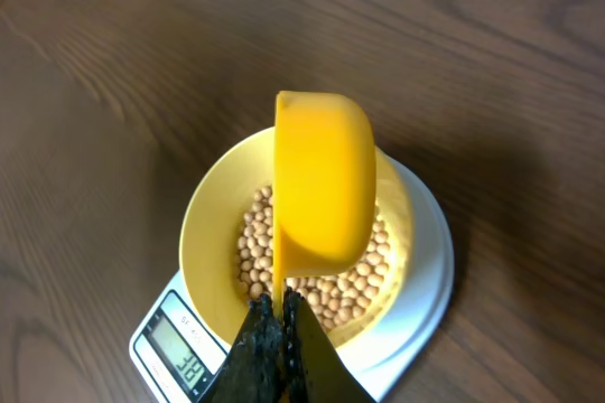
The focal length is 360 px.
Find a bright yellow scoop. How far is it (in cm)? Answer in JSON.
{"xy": [325, 175], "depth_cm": 10.0}
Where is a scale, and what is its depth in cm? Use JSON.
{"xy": [178, 352], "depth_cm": 24.9}
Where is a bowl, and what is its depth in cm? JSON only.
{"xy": [241, 172], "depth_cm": 21.4}
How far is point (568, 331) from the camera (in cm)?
18.5
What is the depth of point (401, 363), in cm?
19.0
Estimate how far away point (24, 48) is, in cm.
56.1
